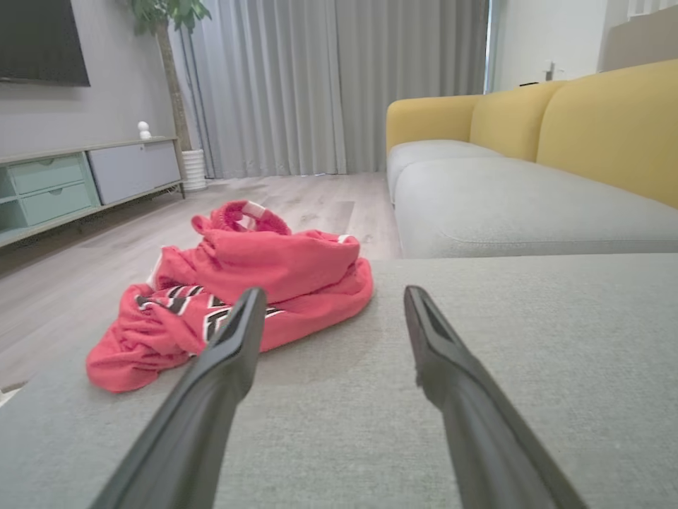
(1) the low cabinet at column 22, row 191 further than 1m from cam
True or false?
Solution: True.
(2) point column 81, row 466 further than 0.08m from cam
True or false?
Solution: True.
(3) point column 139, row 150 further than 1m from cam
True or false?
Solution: True.
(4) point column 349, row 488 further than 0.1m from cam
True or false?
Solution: True.
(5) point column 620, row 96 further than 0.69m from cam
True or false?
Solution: True.
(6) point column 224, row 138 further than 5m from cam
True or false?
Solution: False.
